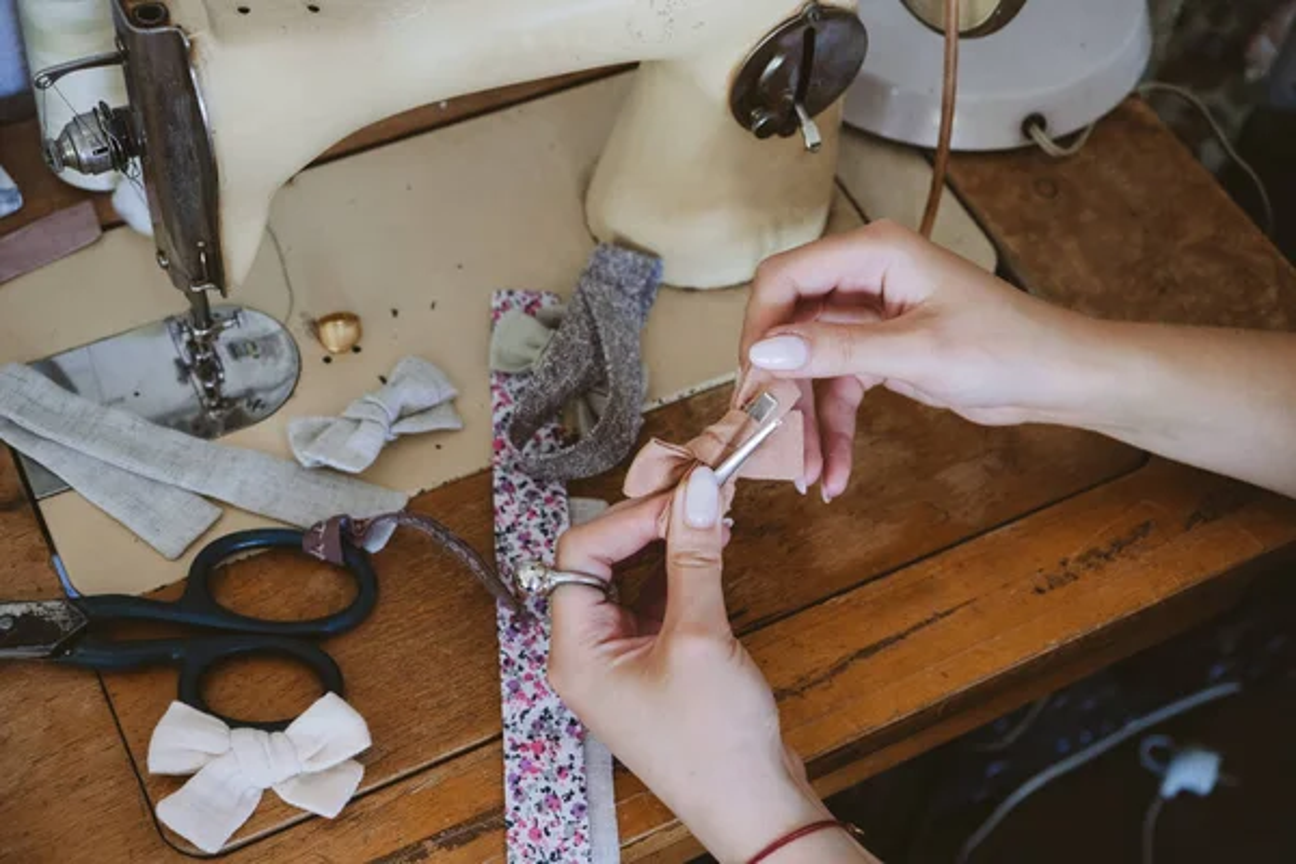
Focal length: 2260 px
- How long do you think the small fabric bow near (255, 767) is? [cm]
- 9.0 centimetres
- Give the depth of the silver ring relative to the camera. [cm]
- 91.4 centimetres
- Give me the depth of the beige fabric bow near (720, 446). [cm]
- 91.6 centimetres
